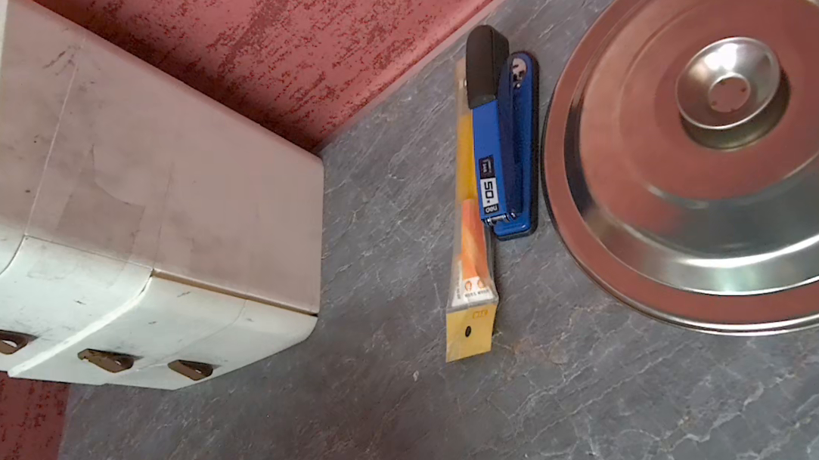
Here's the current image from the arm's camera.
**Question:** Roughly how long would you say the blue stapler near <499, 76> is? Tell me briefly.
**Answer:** around 14.8cm

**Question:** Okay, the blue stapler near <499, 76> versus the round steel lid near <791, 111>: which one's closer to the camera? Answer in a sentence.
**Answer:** That's the round steel lid.

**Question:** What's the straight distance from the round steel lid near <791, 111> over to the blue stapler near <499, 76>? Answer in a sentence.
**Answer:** I'd say 19.2cm.

